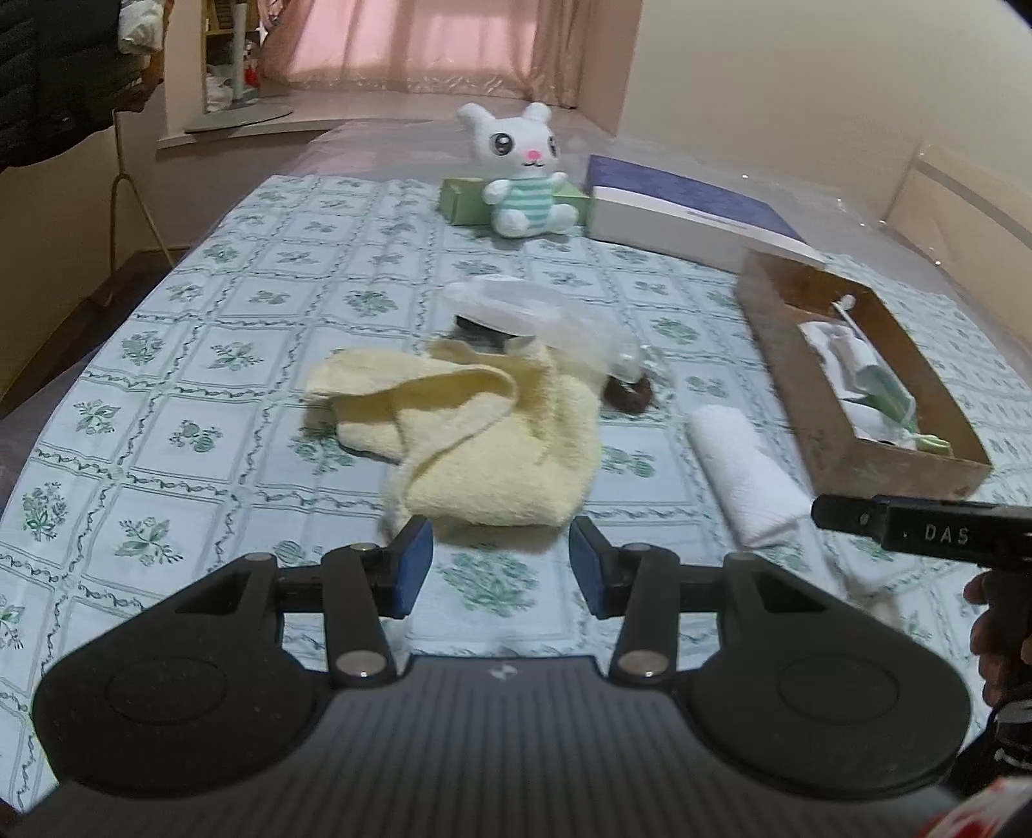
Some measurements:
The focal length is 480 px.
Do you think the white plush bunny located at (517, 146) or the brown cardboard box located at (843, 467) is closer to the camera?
The brown cardboard box
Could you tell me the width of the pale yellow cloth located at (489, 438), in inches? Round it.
6 inches
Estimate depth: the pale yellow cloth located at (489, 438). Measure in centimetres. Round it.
27 centimetres
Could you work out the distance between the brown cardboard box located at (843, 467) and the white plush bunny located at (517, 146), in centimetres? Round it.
47 centimetres
